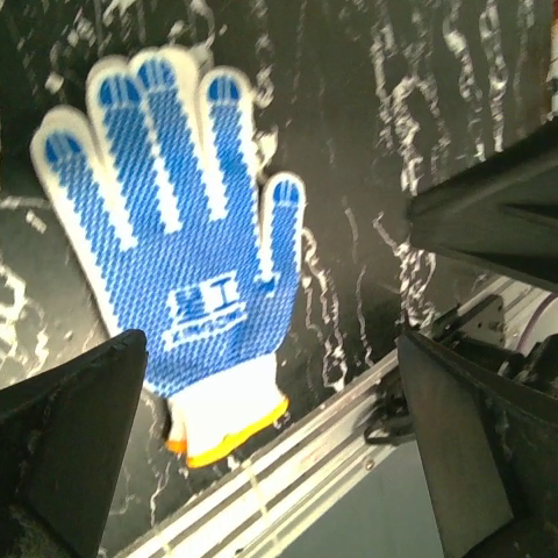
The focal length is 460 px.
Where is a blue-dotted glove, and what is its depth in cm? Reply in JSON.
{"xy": [147, 179], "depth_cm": 23.2}
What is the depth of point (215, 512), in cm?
31.3
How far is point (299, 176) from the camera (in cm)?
30.5
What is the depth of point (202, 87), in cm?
24.3
